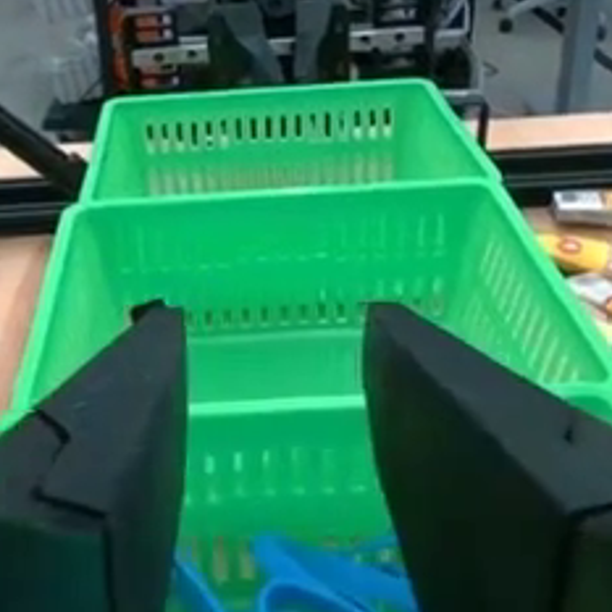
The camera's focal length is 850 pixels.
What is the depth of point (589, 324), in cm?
22.3
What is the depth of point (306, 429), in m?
0.212
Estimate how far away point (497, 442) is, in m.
0.068
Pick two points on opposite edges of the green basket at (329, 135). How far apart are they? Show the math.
True size: about 15.1 cm
Edge pixels: (95, 148), (465, 129)
Size in pixels = sqrt((465 - 95)^2 + (148 - 129)^2) = 370 px
